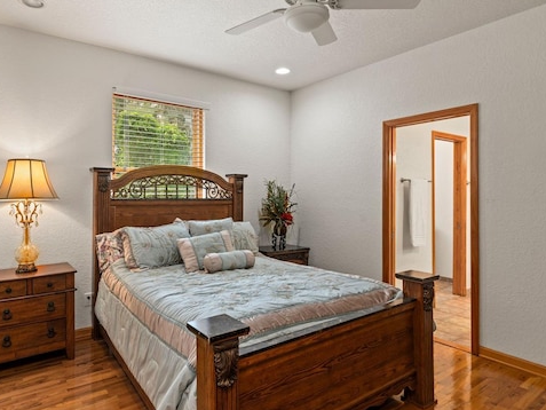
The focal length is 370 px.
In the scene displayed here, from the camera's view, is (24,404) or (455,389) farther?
(455,389)

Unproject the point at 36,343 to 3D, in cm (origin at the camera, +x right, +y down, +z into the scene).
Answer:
(-179, 104, 264)

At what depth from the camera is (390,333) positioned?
7.37ft

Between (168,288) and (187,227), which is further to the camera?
(187,227)

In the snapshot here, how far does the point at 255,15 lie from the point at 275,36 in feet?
1.30

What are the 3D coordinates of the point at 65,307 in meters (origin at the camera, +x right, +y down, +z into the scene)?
(-1.63, 0.80, 2.76)

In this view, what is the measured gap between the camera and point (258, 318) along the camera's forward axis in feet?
6.02

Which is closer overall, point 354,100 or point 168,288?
point 168,288

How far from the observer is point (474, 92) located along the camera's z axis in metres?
3.26

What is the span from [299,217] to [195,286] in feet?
8.68

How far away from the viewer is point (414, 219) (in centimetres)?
505

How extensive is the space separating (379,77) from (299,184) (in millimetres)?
1606

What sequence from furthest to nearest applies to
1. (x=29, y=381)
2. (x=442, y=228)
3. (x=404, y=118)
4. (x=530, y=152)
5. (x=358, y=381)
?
(x=442, y=228)
(x=404, y=118)
(x=530, y=152)
(x=29, y=381)
(x=358, y=381)

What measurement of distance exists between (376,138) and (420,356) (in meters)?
2.33

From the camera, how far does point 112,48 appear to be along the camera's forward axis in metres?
3.38

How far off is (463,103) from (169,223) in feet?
9.50

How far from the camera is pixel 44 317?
2673 millimetres

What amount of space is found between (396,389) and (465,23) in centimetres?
283

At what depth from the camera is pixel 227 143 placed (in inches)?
169

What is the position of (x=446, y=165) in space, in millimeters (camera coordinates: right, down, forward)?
(2577, -596, 5751)

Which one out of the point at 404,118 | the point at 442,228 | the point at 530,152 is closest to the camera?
the point at 530,152

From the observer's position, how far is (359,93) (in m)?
4.14

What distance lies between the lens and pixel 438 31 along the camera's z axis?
326cm
